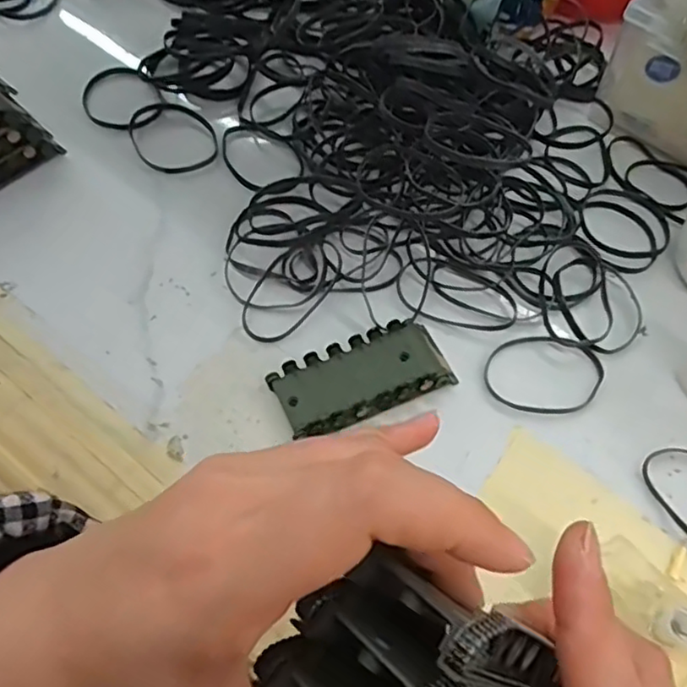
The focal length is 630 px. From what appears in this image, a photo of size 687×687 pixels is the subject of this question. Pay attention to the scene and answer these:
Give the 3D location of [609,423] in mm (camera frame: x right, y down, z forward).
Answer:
(146, 44, 338)

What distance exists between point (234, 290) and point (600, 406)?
22.0 cm

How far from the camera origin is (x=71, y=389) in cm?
33.9

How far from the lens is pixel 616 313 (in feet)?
1.225

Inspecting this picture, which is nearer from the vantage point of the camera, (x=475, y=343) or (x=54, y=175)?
(x=475, y=343)

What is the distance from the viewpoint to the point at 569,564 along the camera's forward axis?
14.8cm

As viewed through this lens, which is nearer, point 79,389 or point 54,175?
point 79,389

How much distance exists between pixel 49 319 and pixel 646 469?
13.36 inches

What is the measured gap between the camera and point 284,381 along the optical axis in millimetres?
336

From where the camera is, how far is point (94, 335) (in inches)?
14.12

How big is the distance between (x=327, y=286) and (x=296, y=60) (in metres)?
0.220

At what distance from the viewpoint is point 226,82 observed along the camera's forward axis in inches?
18.67

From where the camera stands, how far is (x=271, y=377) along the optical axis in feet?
1.106

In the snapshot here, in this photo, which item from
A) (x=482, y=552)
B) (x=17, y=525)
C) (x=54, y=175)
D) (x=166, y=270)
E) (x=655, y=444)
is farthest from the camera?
(x=54, y=175)

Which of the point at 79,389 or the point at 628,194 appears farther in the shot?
the point at 628,194

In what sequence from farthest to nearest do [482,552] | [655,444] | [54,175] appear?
[54,175], [655,444], [482,552]

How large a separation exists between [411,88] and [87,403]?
296mm

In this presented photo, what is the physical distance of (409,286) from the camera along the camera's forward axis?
0.383 metres

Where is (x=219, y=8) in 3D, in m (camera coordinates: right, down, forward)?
(-0.100, -0.271, 0.525)

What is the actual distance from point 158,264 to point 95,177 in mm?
90

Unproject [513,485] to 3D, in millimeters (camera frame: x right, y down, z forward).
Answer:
(88, 74, 320)

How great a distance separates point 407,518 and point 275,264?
0.900 ft

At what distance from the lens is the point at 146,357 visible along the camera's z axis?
1.165 feet
